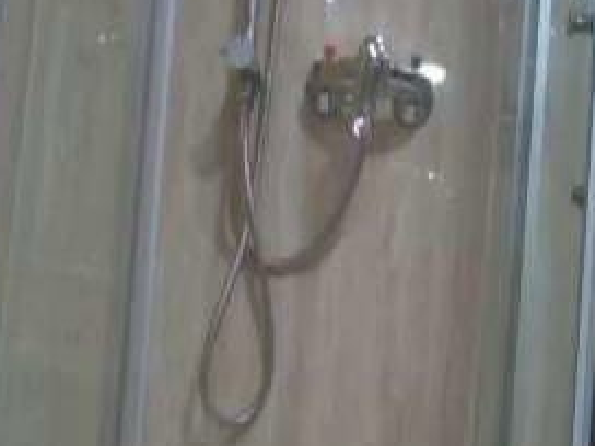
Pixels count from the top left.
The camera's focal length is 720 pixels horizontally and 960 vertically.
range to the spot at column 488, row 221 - 1117 mm
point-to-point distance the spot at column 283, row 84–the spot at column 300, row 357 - 333 mm
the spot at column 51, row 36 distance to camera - 1189 mm
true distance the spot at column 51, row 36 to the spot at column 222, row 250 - 385 mm
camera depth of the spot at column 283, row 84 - 1167 mm
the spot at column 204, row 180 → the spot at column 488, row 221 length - 456 mm
